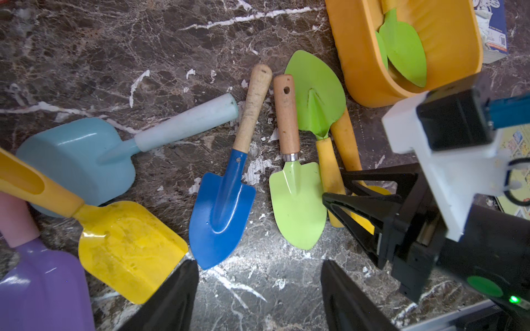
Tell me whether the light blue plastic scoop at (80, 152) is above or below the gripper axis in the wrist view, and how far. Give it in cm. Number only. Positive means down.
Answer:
-2.0
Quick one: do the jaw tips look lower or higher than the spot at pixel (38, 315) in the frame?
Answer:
higher
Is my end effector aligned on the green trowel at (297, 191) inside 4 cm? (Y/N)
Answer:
N
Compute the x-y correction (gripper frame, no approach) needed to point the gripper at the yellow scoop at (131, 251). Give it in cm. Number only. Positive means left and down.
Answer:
[12.6, 6.7]
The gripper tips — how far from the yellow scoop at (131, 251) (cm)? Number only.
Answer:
15.7
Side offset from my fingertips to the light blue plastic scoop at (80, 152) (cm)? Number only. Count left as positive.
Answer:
16.5
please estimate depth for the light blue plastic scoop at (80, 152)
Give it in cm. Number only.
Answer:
17.1
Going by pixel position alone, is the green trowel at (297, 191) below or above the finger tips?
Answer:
above
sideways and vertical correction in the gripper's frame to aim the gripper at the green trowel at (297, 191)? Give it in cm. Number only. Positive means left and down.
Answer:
[-4.6, 4.0]
